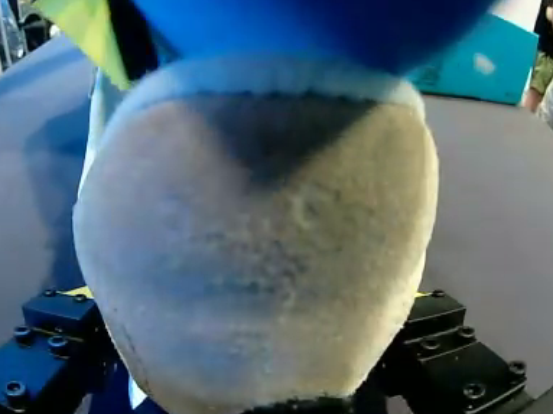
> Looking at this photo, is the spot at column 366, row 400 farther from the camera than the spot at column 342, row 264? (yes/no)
yes
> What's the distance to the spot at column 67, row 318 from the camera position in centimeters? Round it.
6 cm
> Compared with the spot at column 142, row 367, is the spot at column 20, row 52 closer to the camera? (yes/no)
no
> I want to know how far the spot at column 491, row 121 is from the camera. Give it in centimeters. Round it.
33 cm
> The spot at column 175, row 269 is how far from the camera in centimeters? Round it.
5 cm
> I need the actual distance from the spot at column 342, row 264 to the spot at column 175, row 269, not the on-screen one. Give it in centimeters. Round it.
3 cm
